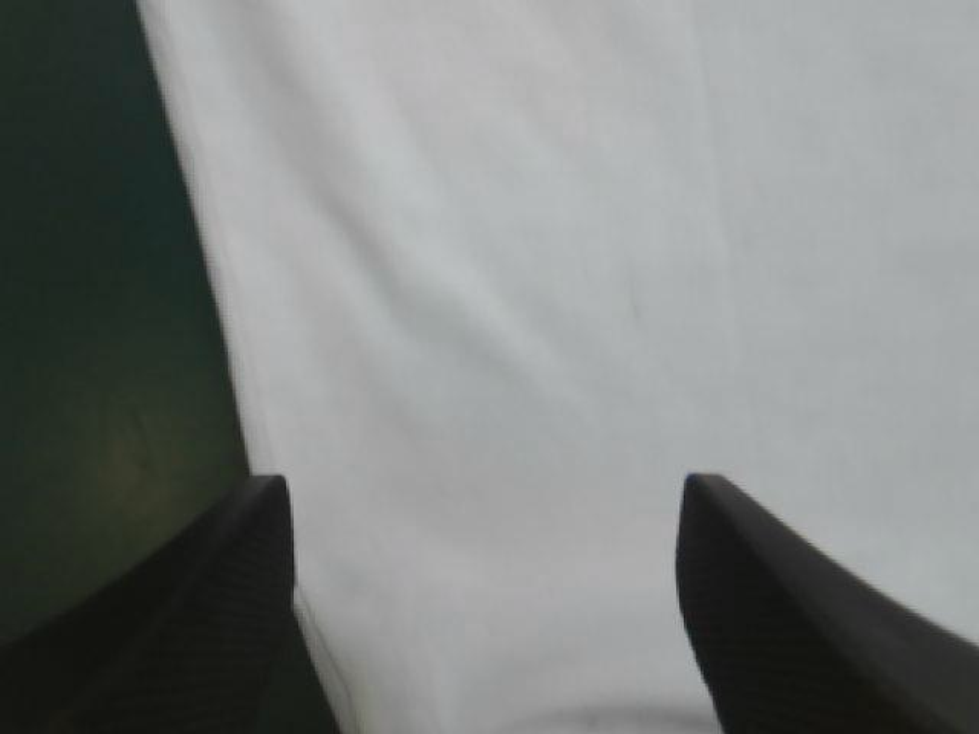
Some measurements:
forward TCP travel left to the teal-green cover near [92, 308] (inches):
3.3
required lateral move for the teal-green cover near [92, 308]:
left
